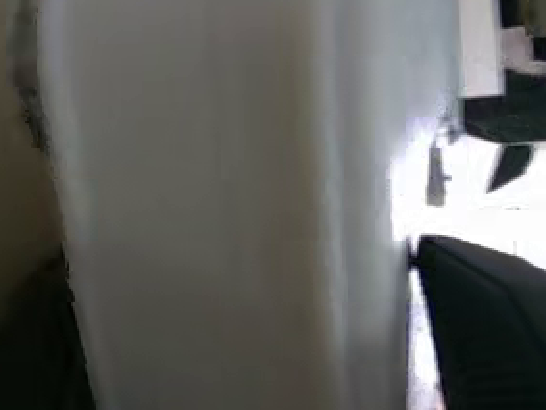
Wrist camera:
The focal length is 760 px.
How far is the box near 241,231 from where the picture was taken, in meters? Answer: 0.064
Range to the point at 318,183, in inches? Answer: 2.5
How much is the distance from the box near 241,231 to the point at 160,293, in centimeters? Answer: 0.9
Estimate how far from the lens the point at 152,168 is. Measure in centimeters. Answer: 6.4
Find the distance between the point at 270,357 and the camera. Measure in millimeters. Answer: 67
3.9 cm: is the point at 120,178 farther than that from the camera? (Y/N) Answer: Y
